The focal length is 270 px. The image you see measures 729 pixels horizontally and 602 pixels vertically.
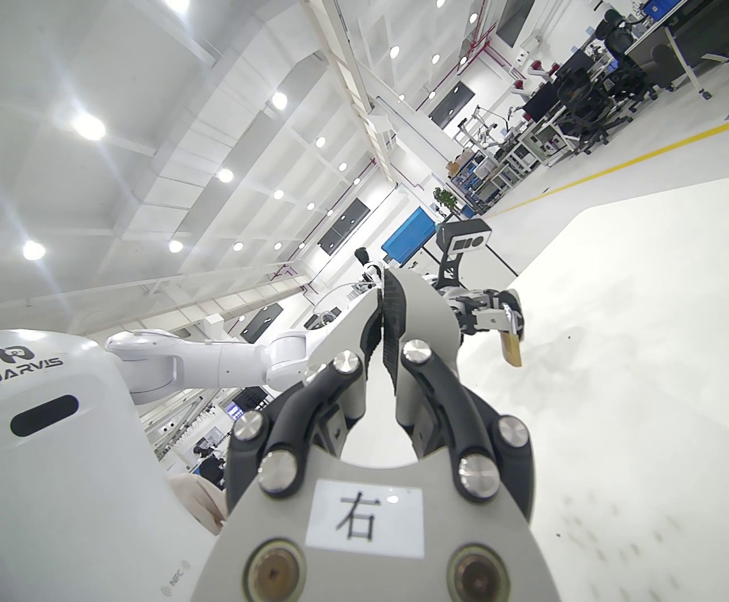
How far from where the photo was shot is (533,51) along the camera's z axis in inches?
196.21

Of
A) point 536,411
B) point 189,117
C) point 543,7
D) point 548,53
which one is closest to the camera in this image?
point 536,411

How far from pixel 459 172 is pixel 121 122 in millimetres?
5308

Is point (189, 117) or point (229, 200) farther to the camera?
point (229, 200)

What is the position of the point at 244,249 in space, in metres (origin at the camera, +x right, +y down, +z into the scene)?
(-2.551, -0.859, 5.586)

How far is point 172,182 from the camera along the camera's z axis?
312.7 cm

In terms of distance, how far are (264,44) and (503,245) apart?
3620 mm

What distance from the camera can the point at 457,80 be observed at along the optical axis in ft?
20.006

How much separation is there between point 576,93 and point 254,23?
3907 mm

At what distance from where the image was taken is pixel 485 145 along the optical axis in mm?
5594

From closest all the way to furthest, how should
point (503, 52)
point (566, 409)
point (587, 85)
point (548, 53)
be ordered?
1. point (566, 409)
2. point (587, 85)
3. point (548, 53)
4. point (503, 52)

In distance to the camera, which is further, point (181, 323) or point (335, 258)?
point (335, 258)

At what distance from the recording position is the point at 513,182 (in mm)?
5411

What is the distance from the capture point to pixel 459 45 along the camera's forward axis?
221.53 inches

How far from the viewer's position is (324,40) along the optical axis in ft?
10.135

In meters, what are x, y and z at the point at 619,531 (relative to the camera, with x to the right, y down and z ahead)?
(0.178, 0.170, 0.172)

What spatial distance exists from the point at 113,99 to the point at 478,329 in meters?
3.506

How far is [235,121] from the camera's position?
10.224 feet

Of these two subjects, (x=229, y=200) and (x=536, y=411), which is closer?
(x=536, y=411)

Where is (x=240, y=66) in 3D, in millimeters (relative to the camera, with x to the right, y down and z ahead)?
(-1322, -2318, 2643)

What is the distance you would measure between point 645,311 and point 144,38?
350.4 centimetres

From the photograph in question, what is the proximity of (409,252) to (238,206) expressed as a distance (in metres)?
3.601

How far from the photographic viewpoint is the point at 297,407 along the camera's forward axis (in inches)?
2.89
